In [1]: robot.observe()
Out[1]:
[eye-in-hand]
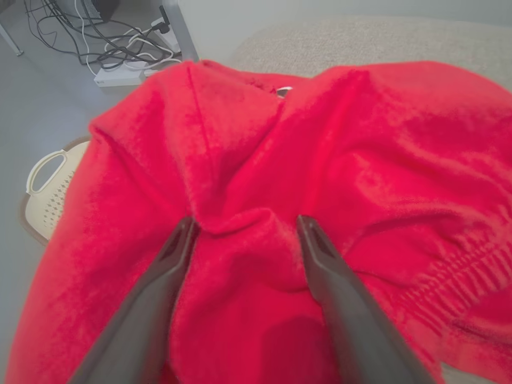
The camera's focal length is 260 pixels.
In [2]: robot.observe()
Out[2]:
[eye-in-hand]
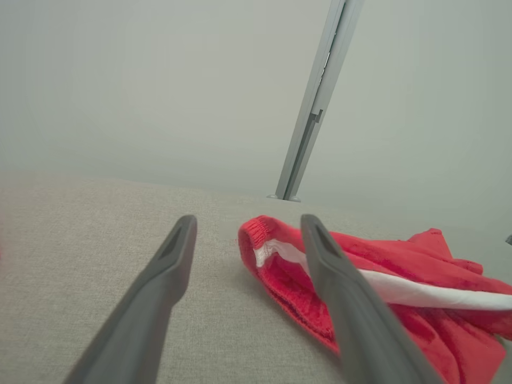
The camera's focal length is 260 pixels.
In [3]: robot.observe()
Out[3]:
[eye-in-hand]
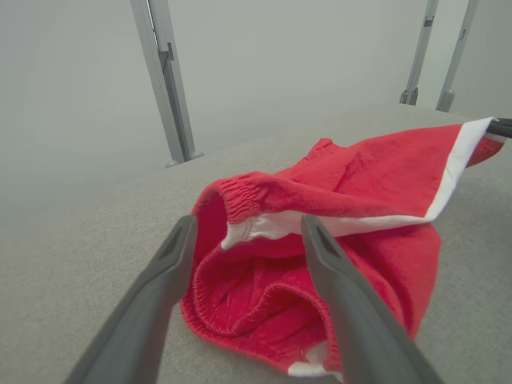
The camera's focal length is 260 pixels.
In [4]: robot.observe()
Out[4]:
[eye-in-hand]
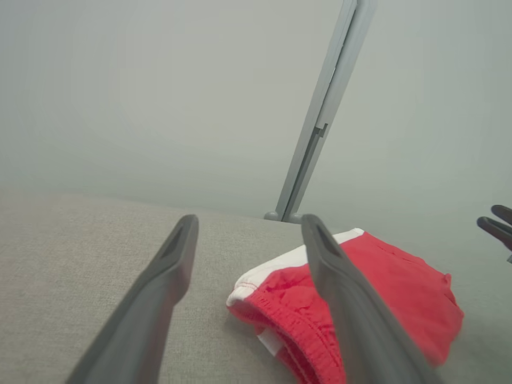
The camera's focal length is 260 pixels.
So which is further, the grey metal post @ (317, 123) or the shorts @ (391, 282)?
The grey metal post.
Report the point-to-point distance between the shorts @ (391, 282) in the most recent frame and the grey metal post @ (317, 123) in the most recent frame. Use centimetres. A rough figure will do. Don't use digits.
Forty-five centimetres.
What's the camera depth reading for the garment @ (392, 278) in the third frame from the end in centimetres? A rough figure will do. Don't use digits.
Twenty-three centimetres.
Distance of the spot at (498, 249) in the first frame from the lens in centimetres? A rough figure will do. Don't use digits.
Nine centimetres.
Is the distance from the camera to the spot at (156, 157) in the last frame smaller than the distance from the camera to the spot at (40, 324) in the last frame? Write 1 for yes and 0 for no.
0
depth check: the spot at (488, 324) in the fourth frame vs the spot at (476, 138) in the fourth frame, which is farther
The spot at (476, 138) in the fourth frame.
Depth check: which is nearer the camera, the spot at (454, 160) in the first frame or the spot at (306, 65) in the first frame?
The spot at (454, 160) in the first frame.
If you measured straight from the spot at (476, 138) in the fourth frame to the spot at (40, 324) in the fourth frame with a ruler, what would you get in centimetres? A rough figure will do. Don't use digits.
Ninety-nine centimetres.
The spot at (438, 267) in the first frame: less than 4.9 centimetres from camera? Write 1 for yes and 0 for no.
0
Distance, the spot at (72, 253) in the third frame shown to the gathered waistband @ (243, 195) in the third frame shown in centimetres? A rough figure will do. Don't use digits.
Twenty centimetres.
